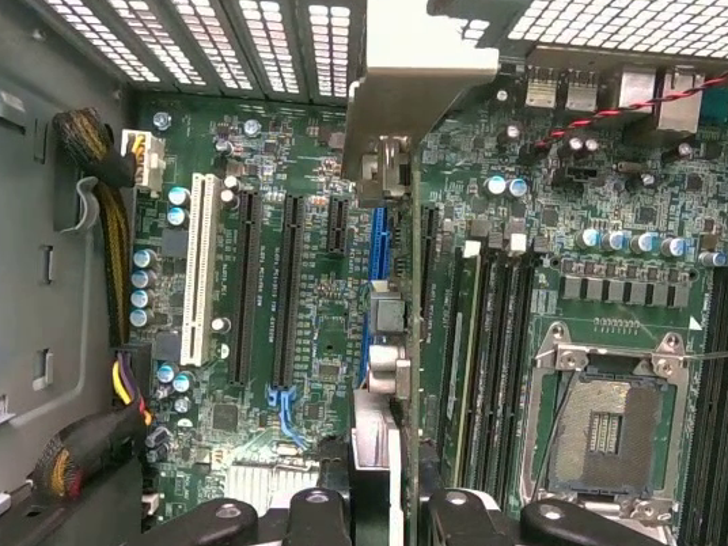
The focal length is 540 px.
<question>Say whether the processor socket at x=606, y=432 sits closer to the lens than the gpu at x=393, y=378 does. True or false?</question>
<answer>false</answer>
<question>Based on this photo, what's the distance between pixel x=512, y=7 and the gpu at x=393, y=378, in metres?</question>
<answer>0.105 metres</answer>
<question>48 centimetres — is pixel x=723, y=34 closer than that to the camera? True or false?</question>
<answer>true</answer>
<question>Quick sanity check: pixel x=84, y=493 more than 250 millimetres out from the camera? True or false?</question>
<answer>false</answer>
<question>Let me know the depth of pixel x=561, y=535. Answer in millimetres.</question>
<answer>95 millimetres</answer>
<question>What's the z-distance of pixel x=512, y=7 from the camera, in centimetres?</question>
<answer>14.9 centimetres</answer>
